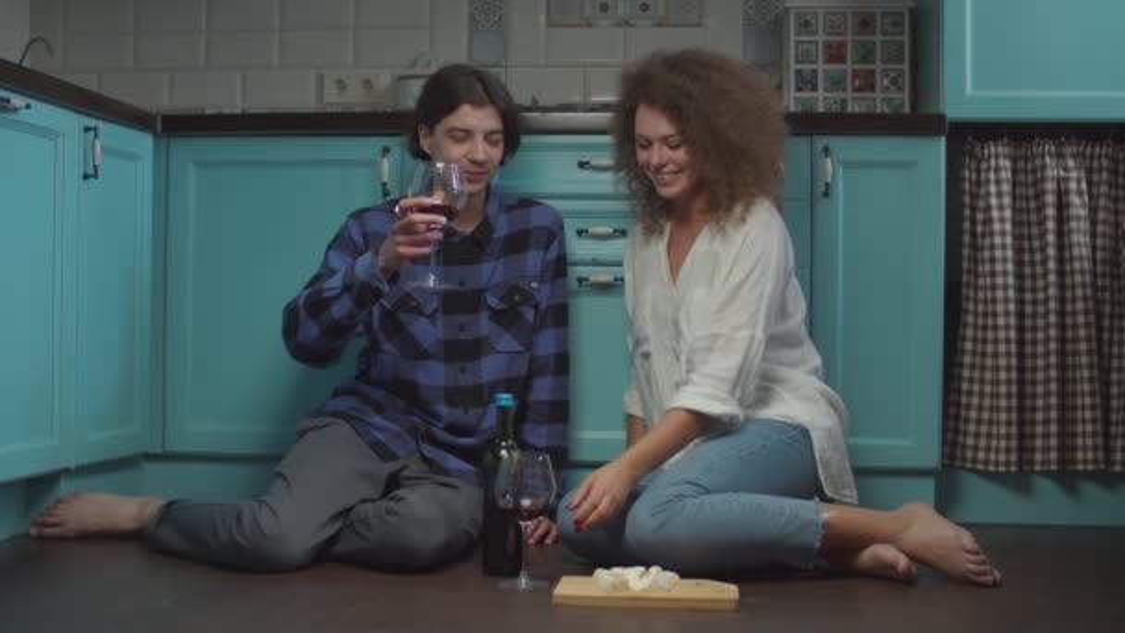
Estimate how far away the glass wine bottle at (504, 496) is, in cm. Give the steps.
Edge pixels: (501, 392), (501, 578)
True size: about 31.8 cm
Apparent size = 578 - 392 = 186 px
Focal length: about 1330 px
Distance from the camera = focal length * true size / apparent size = 1330 * 31.8 / 186 = 227.4 cm
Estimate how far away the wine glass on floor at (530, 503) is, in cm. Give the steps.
Edge pixels: (545, 454), (522, 591)
True size: about 21.4 cm
Apparent size = sqrt((545 - 522)^2 + (591 - 454)^2) = 139 px
Distance from the camera = focal length * true size / apparent size = 1330 * 21.4 / 139 = 204.8 cm
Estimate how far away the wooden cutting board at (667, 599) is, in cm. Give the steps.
Edge pixels: (553, 590), (740, 595)
True size: about 29.2 cm
Apparent size = sqrt((740 - 553)^2 + (595 - 590)^2) = 187 px
Distance from the camera = focal length * true size / apparent size = 1330 * 29.2 / 187 = 207.7 cm
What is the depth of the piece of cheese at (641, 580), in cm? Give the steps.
Edge pixels: (593, 580), (680, 578)
True size: about 13.7 cm
Apparent size = sqrt((680 - 593)^2 + (580 - 578)^2) = 87 px
Distance from the camera = focal length * true size / apparent size = 1330 * 13.7 / 87 = 209.4 cm
